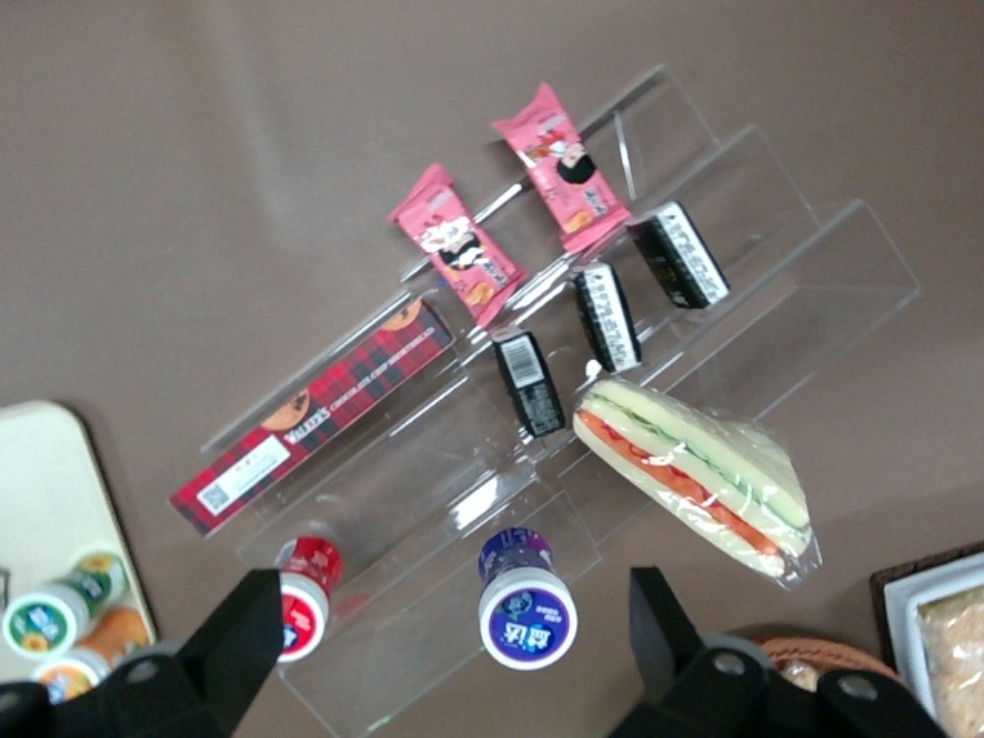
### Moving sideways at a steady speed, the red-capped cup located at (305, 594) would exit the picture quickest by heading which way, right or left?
left

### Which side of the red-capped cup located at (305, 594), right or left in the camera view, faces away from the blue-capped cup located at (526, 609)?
left

